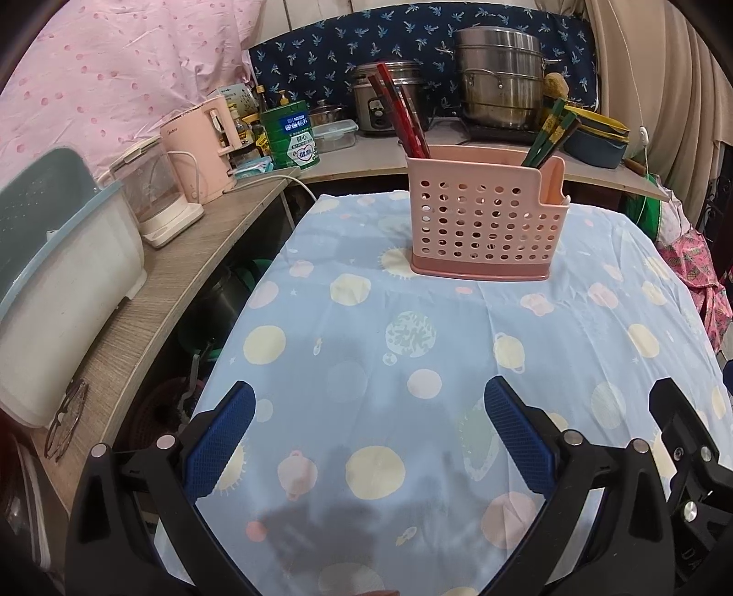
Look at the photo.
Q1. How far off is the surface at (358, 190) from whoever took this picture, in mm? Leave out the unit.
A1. 640

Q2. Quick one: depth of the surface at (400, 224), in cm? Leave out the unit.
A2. 42.3

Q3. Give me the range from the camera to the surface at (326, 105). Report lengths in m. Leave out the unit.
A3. 0.908

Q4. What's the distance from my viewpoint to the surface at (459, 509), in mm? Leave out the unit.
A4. 157

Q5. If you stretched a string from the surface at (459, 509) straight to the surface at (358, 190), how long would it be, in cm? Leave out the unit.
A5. 64.2

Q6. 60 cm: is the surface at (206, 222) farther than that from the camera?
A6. no

